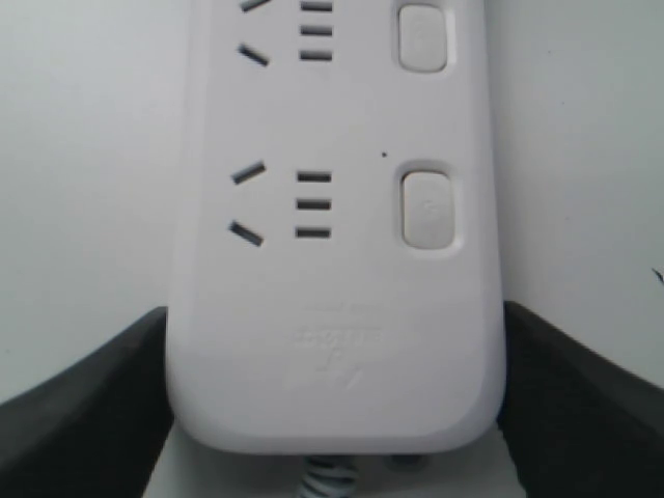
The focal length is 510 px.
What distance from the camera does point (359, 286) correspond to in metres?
0.106

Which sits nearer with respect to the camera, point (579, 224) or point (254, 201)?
point (254, 201)

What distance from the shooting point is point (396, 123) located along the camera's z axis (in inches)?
4.52

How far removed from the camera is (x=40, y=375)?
5.01 inches

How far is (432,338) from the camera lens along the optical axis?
0.105m

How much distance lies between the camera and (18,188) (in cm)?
13.6

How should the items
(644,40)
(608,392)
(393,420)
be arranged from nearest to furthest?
(608,392), (393,420), (644,40)

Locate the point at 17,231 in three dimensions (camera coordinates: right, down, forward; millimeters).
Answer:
(-81, 2, 134)

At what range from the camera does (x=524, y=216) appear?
0.467 feet

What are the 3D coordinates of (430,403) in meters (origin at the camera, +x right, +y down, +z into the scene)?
(0.020, 0.035, 0.102)

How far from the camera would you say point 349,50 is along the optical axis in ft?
0.387

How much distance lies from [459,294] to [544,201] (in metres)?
0.053

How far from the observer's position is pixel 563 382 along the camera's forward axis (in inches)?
3.51

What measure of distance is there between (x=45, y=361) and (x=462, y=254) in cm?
10.4

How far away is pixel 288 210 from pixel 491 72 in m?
0.081

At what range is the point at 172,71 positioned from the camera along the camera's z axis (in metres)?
0.146

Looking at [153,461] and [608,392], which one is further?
[153,461]

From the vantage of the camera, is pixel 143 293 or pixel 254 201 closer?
pixel 254 201

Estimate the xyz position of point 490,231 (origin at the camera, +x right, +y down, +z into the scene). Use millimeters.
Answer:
(35, 1, 112)

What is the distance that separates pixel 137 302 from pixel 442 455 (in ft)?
0.281

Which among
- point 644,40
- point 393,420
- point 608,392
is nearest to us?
point 608,392
